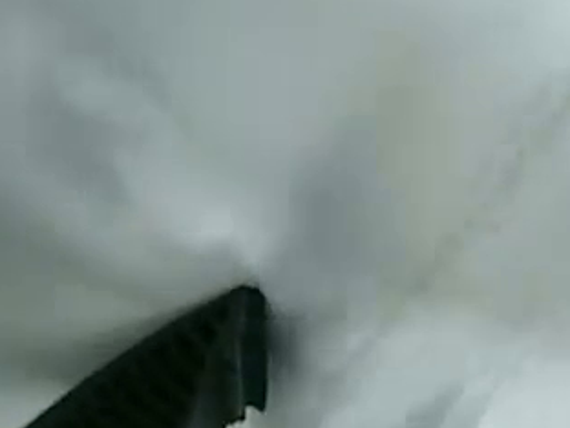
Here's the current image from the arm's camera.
Q1. What's the depth to pixel (242, 83)? Answer in a sentence.
A1. In camera coordinates, pixel (242, 83) has a depth of 11.1 cm.

Q2. What's the depth to pixel (170, 293)? Answer in a sentence.
A2. In camera coordinates, pixel (170, 293) has a depth of 12.9 cm.

Q3. What's the depth to pixel (6, 233)? Answer in a sentence.
A3. In camera coordinates, pixel (6, 233) has a depth of 12.6 cm.

